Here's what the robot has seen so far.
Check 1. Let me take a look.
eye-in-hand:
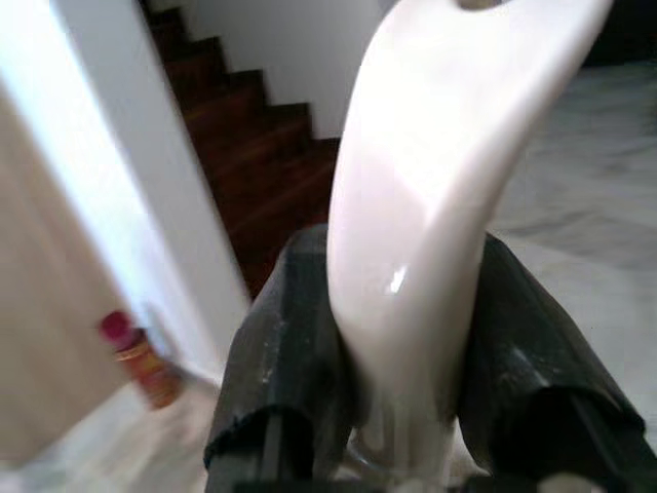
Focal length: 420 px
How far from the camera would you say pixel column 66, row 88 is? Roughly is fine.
Roughly 80cm

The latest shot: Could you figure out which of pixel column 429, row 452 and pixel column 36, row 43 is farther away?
Pixel column 36, row 43

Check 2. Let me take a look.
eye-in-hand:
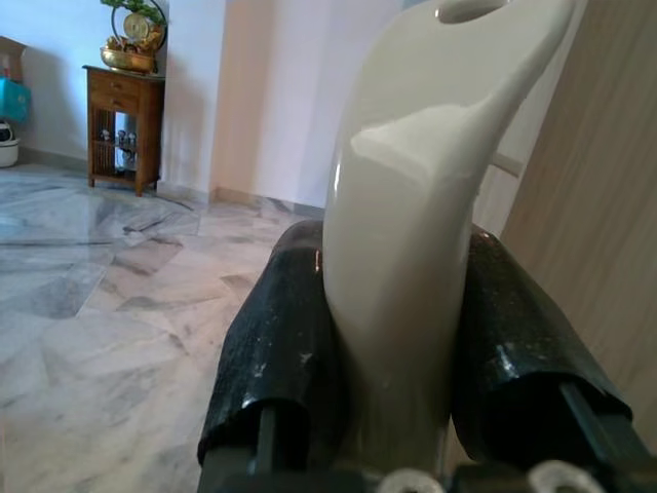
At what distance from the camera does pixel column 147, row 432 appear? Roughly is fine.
Roughly 95cm

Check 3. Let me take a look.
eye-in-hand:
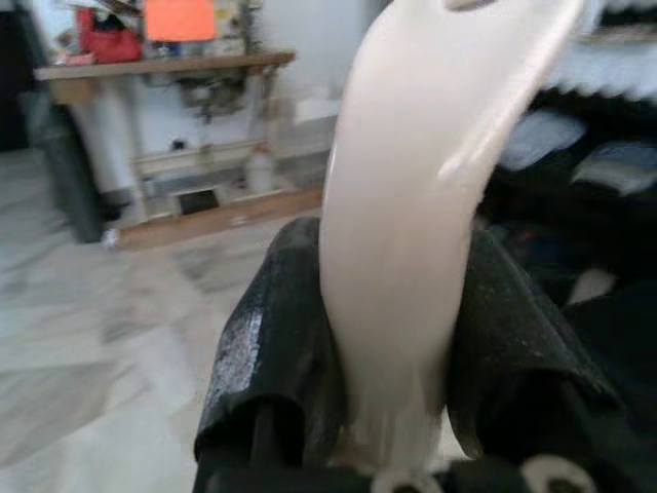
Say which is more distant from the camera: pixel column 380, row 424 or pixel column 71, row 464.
Pixel column 71, row 464

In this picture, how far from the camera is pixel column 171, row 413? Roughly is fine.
Roughly 99cm

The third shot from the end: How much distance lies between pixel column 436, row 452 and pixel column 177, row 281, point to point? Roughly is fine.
Roughly 92cm

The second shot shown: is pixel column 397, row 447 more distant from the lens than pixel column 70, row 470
No

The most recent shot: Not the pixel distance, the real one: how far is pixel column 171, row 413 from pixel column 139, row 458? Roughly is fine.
Roughly 11cm

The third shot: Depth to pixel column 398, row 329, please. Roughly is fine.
Roughly 6cm

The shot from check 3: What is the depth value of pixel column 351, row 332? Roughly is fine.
Roughly 6cm

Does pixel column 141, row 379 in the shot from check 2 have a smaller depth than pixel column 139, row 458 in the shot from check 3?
No

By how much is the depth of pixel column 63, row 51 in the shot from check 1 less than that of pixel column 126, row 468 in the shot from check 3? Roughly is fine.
13cm

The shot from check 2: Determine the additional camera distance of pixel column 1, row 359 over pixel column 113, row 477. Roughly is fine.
Roughly 23cm

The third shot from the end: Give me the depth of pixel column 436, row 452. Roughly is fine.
Roughly 7cm

